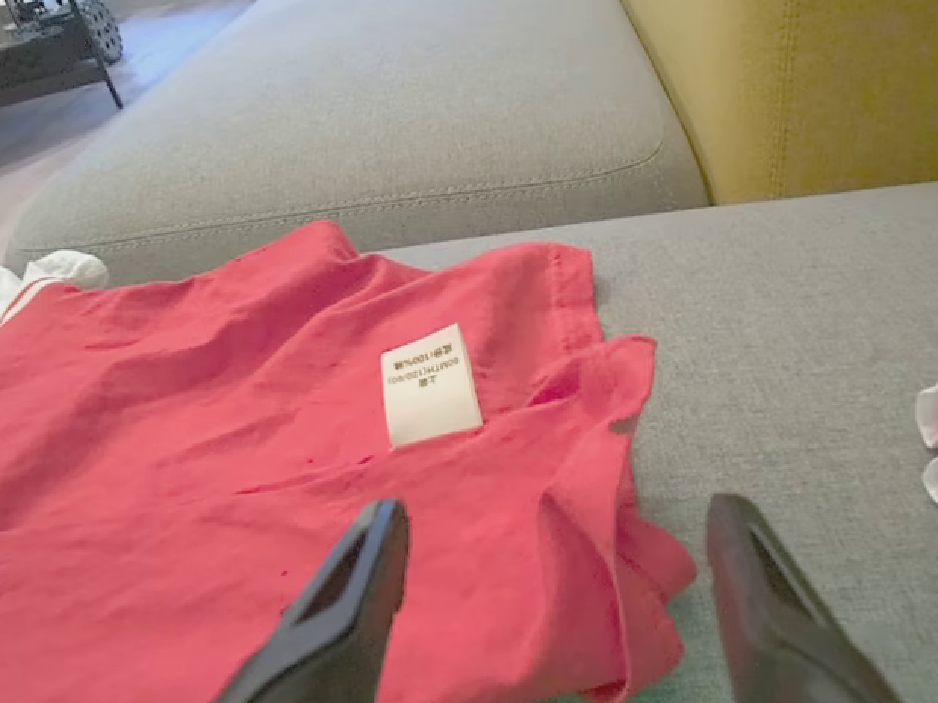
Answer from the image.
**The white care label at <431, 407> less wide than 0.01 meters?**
Nope.

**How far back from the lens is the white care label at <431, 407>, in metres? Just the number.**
0.207

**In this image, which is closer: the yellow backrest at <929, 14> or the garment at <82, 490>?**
garment

